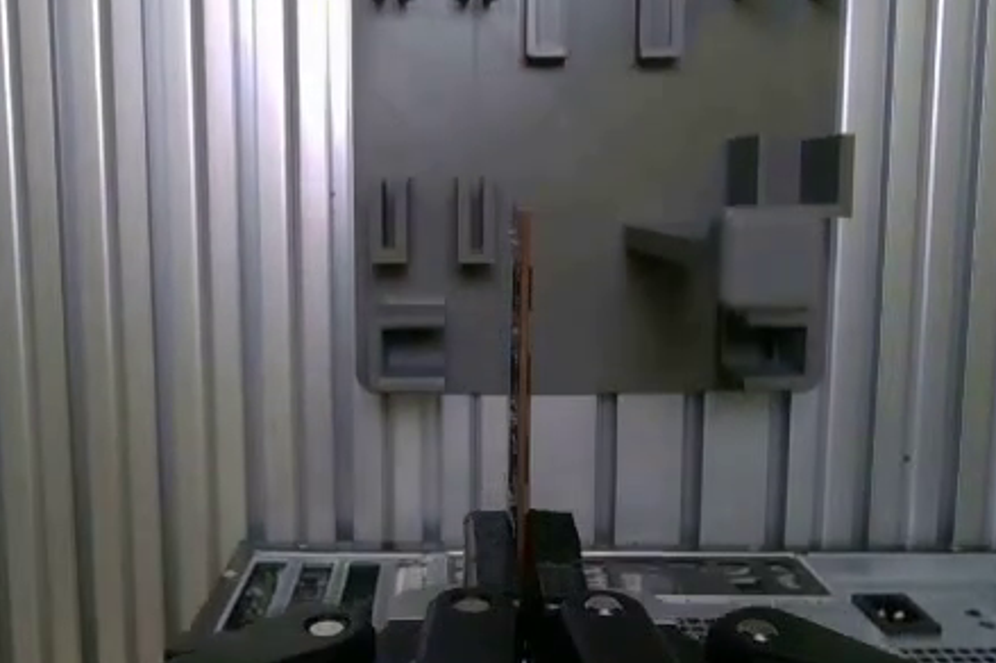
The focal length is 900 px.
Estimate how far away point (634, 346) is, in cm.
39.5
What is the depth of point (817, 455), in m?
0.406
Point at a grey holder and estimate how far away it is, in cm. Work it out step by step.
Position in the image: (604, 57)
Edges: (355, 138), (845, 138)
Size in the image = 845 − 355 = 490 px
Real size ≈ 19.9 cm
Distance from the camera = focal length × real size ÷ size in the image = 900 × 19.9 ÷ 490 = 36.6 cm
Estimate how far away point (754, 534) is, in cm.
41.0
